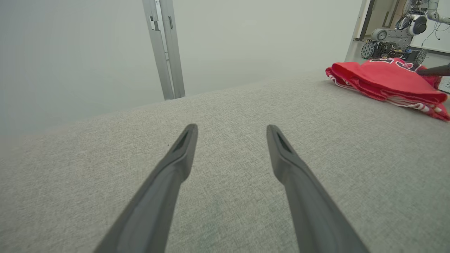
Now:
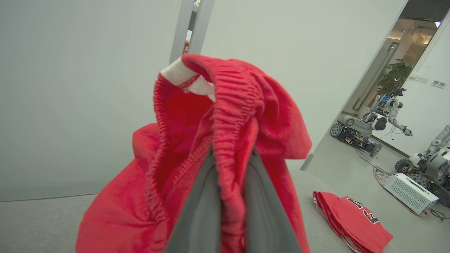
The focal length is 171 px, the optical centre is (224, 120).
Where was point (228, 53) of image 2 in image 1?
out of view
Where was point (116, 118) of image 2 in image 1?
[111, 64]
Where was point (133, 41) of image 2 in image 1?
out of view
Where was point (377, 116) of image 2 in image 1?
[414, 18]
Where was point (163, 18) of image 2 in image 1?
out of view
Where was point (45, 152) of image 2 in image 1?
[62, 117]
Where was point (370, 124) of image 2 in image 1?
[407, 30]
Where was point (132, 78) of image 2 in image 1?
[107, 12]
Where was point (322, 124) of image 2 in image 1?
[344, 26]
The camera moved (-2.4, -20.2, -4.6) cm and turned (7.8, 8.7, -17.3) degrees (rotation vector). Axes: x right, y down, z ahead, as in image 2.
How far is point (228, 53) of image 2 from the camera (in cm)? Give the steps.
In image 1: out of view, so can't triangulate
Depth by eye ≈ 56.5 cm
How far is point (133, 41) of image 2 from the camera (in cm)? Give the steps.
In image 1: out of view, so can't triangulate
Depth by eye ≈ 44.0 cm
